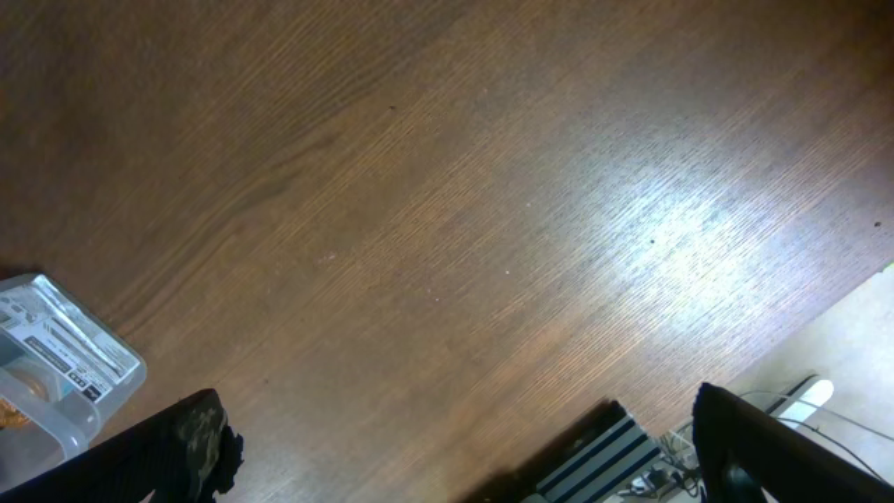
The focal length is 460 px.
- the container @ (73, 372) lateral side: left
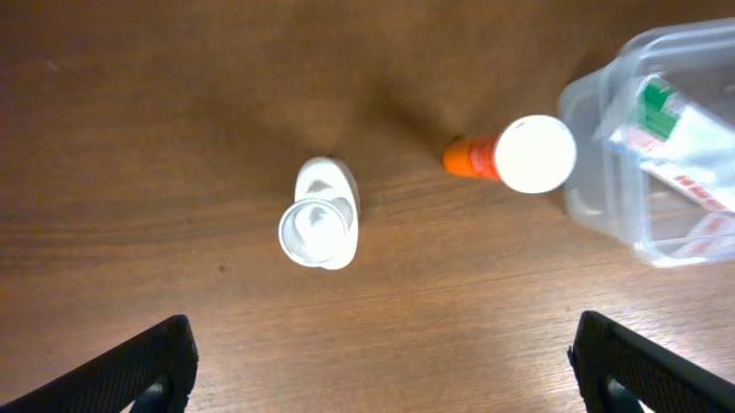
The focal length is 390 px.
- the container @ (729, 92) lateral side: right
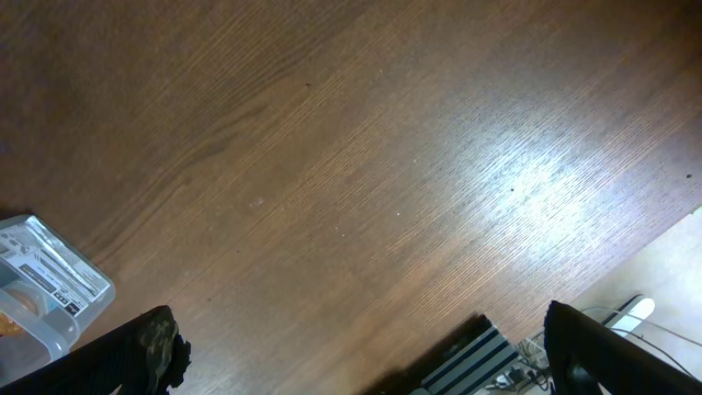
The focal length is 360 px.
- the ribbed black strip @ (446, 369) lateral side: right
